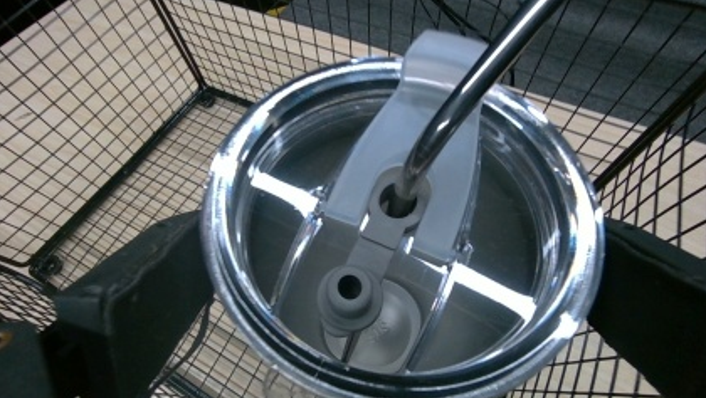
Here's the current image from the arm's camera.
Q1. In three-dimensional space, how far apart are the spot at pixel [135, 148] and the spot at pixel [644, 293], in cm?
A1. Roughly 35.1 centimetres.

Q2. Say whether the spot at pixel [649, 180] sits closer to the lens than the spot at pixel [199, 366] does. True or false?
A2. False.

Q3. In the actual world, the spot at pixel [261, 83] is how far from the spot at pixel [44, 214], in cm?
A3. Roughly 20.7 centimetres.

Q4. What's the length of the vector from the spot at pixel [676, 331] to the spot at pixel [199, 366], in cm?
A4. Roughly 23.4 centimetres.

